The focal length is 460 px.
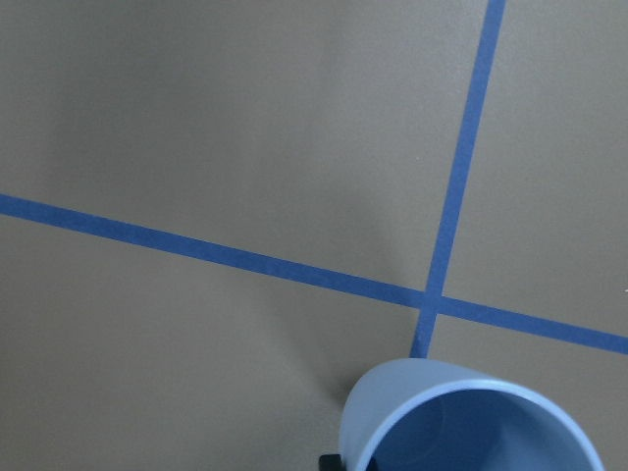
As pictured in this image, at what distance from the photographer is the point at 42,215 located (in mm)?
236

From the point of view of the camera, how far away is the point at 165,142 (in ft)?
0.79

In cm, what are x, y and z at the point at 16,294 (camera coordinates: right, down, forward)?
(-15.5, 2.9, 23.6)

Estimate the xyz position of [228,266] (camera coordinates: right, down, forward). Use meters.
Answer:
(-0.046, 0.015, 0.245)

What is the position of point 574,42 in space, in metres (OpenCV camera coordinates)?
(0.148, -0.111, 0.259)

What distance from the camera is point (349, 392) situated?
9.96 inches

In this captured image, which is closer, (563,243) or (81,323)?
(81,323)

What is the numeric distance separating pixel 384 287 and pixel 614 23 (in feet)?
0.66

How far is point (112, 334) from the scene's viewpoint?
24.1cm

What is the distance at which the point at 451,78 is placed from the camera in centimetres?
25.3

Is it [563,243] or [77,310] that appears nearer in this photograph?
[77,310]

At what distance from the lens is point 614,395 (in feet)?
0.88

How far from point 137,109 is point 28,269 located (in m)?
0.10

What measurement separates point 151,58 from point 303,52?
0.08 meters

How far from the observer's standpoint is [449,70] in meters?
0.25

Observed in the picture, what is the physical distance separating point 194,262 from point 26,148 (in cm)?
10.4

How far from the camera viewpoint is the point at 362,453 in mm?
184

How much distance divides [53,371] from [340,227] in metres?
0.17

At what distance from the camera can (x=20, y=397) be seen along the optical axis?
0.781 ft
